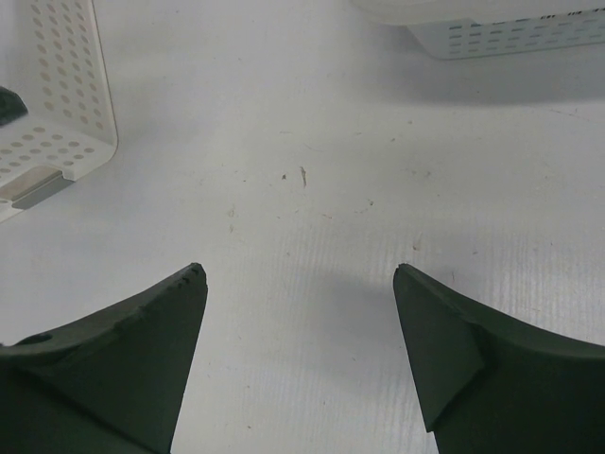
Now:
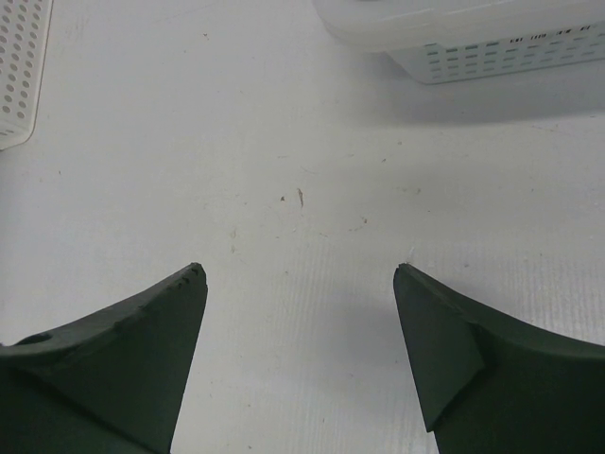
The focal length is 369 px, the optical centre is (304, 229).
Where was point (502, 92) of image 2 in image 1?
[521, 71]
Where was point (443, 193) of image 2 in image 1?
[454, 177]
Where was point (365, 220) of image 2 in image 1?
[371, 203]
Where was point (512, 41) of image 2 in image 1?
[543, 17]
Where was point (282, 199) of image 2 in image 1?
[283, 177]
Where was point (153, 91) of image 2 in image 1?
[143, 54]
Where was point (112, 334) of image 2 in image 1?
on the gripper
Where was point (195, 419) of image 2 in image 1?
[193, 398]
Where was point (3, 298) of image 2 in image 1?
out of view
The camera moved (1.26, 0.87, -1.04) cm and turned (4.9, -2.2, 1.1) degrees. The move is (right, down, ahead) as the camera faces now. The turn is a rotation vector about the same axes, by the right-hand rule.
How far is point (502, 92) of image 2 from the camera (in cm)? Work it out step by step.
In image 1: (521, 71)
Lens distortion: small
With the camera's turn undone = (521, 71) rotated by (-4.9, 2.2, -1.1) degrees = (530, 100)
Disparity in x = 530 - 502 = 28 px
Pixels from centre = 530 - 304 = 226 px
Depth = (focal length * move right - pixels from centre * move ahead) / disparity = (369 * 1.26 - 226 * (-1.04)) / 28 = (464.94 - (-235.04)) / 28 = 699.98 / 28 = 25.0 cm
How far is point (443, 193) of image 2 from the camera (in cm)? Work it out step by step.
In image 1: (454, 177)
Lens distortion: small
With the camera's turn undone = (454, 177) rotated by (-4.9, 2.2, -1.1) degrees = (469, 205)
Disparity in x = 469 - 443 = 26 px
Pixels from centre = 469 - 304 = 165 px
Depth = (focal length * move right - pixels from centre * move ahead) / disparity = (369 * 1.26 - 165 * (-1.04)) / 26 = (464.94 - (-171.6)) / 26 = 636.54 / 26 = 24.5 cm
